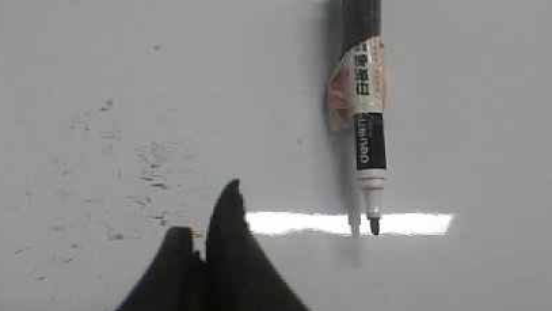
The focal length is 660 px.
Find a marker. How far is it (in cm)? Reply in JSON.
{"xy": [356, 90], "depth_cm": 33.0}
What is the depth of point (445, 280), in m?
0.333
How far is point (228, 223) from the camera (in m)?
0.113
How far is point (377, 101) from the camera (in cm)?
32.7
